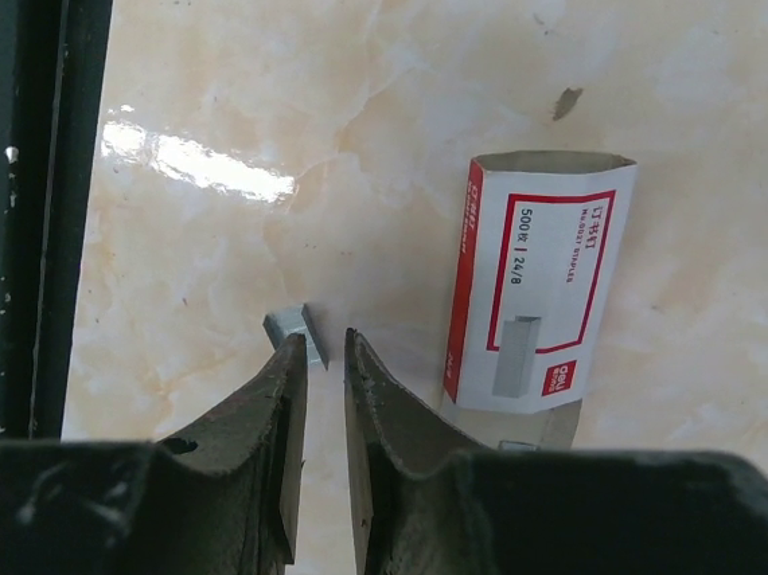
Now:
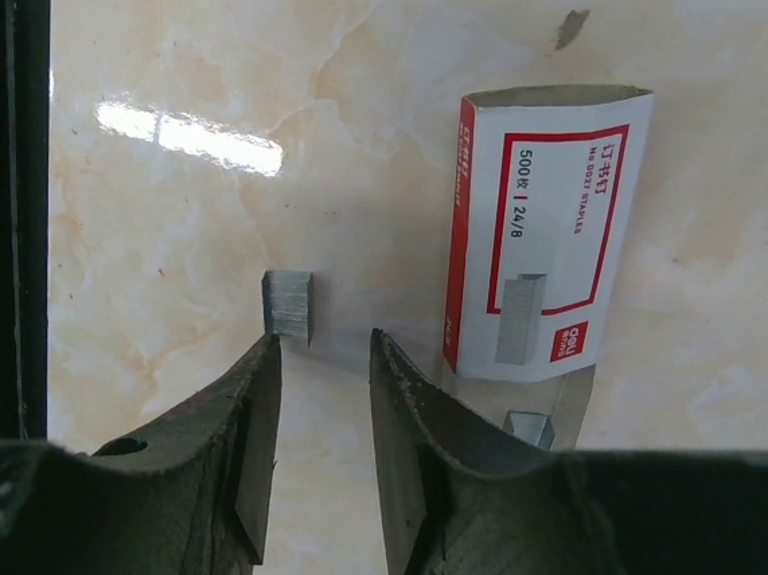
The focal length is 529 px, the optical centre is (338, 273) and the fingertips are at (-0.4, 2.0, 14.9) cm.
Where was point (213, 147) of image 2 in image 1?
[243, 189]
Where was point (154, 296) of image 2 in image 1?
[176, 323]
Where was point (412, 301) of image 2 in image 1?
[417, 336]
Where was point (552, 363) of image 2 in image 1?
[543, 397]
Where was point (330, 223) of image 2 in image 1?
[345, 263]
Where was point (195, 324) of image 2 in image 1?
[213, 350]
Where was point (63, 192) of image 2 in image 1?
[100, 224]
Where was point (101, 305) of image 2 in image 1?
[125, 330]
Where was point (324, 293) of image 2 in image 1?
[337, 325]
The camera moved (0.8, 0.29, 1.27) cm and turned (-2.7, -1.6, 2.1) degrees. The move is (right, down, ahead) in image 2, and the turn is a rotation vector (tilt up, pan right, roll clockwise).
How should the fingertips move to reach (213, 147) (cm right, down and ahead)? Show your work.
In image 1: (243, 189)
Lens distortion: small
Corrected for the turn = (243, 189) rotated by (2.7, 1.6, -2.1) degrees = (254, 167)
Disparity in x = 254 − 213 = 41 px
Pixels from centre = 254 − 338 = -84 px
Depth = (focal length × move right − pixels from centre × move ahead) ÷ disparity = (529 × 0.8 − (-84) × 1.27) ÷ 41 = (423.2 − (-106.68)) ÷ 41 = 529.88 ÷ 41 = 12.9 cm
Right of the camera = (x − centre x) × depth ÷ focal length = (213 − 338) × 12.9 ÷ 529 = -3.0 cm
Down from the camera = (y − centre y) × depth ÷ focal length = (147 − 273) × 12.9 ÷ 529 = -3.1 cm
From the fingertips = (right, down, depth) − fingertips = (-3.0, -3.1, 12.9) − (-0.4, 2.0, 14.9) = (-2.6, -5.1, -2.0) cm
Between the fingers? no
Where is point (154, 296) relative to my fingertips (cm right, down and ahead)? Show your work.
In image 1: (176, 323)
Lens distortion: small
Corrected for the turn = (176, 323) rotated by (2.7, 1.6, -2.1) degrees = (194, 303)
Disparity in x = 194 − 154 = 40 px
Pixels from centre = 194 − 338 = -144 px
Depth = (focal length × move right − pixels from centre × move ahead) ÷ disparity = (529 × 0.8 − (-144) × 1.27) ÷ 40 = (423.2 − (-182.88)) ÷ 40 = 606.08 ÷ 40 = 15.2 cm
Right of the camera = (x − centre x) × depth ÷ focal length = (154 − 338) × 15.2 ÷ 529 = -5.3 cm
Down from the camera = (y − centre y) × depth ÷ focal length = (296 − 273) × 15.2 ÷ 529 = 0.7 cm
From the fingertips = (right, down, depth) − fingertips = (-5.3, 0.7, 15.2) − (-0.4, 2.0, 14.9) = (-4.9, -1.3, 0.3) cm
Between the fingers? maybe
